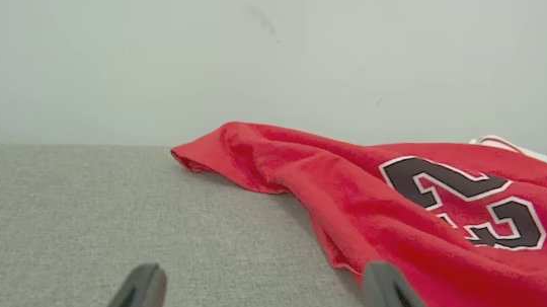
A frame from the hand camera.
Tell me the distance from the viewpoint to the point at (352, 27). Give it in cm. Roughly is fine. 59 cm
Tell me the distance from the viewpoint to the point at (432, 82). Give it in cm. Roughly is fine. 64 cm
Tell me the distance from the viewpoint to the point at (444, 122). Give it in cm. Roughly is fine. 67 cm
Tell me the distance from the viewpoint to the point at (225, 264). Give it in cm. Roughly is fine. 26 cm
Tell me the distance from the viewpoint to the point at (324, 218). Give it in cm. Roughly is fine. 28 cm
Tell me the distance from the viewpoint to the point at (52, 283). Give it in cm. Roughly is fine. 24 cm
